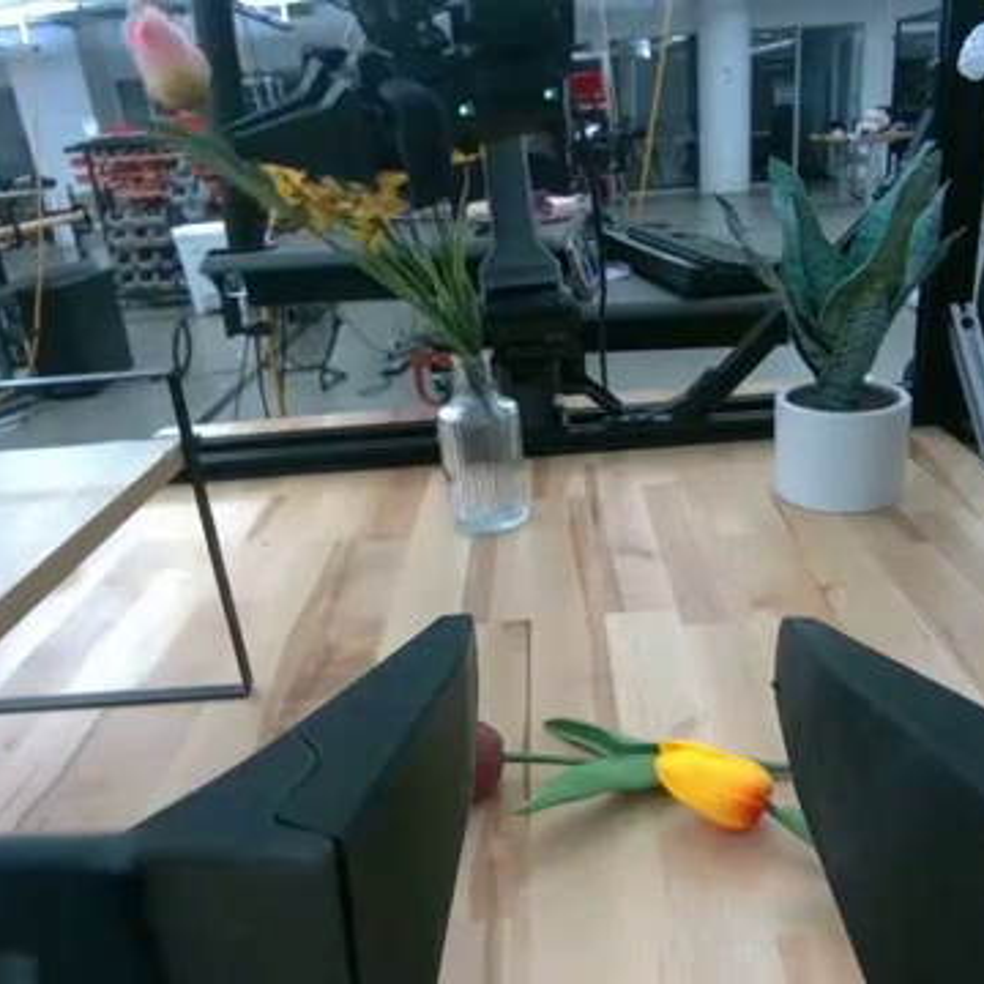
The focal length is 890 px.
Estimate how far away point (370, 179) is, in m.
0.50
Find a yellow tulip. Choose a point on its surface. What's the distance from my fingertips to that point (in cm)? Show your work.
Where the fingertips would meet: at (631, 656), depth ≈ 11.0 cm
Yellow tulip: at (709, 777), depth ≈ 38.5 cm
Ahead = object depth - fingertip depth = 38.5 - 11.0 = 27.5 cm
Right of the fingertips ≈ 6.0 cm
Down from the fingertips ≈ 10.1 cm
Straight-line distance = sqrt(ahead^2 + right^2 + down^2) = sqrt(27.5^2 + 6.0^2 + 10.1^2) = 29.9 cm
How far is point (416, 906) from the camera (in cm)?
7.7
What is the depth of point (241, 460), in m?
0.84
